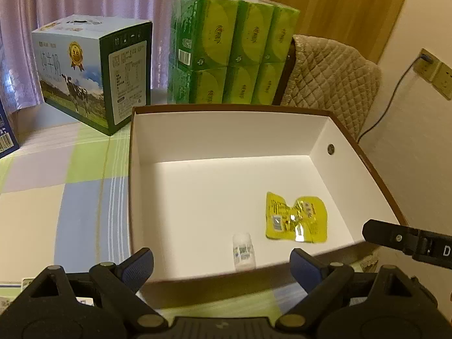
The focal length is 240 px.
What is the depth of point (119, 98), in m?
0.39
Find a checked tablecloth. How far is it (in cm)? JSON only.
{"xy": [65, 198], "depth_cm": 32.6}
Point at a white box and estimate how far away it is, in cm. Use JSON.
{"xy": [228, 123], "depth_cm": 36.6}
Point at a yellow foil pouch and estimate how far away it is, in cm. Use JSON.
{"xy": [295, 217], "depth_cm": 36.1}
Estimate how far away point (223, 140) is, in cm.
39.3
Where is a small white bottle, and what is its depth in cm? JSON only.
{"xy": [244, 253], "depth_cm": 30.7}
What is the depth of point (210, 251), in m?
0.32
